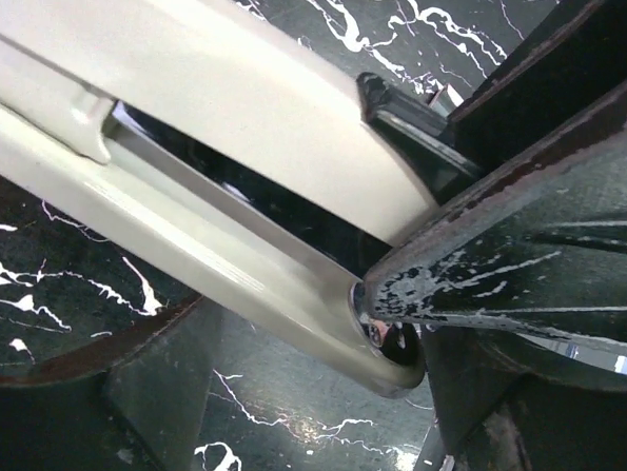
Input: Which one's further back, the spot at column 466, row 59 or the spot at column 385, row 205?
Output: The spot at column 466, row 59
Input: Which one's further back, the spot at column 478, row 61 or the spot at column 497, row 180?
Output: The spot at column 478, row 61
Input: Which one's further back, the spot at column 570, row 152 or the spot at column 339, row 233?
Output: The spot at column 339, row 233
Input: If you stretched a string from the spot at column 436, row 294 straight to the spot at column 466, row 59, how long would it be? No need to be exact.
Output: 284mm
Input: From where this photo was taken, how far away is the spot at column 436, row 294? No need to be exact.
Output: 83mm
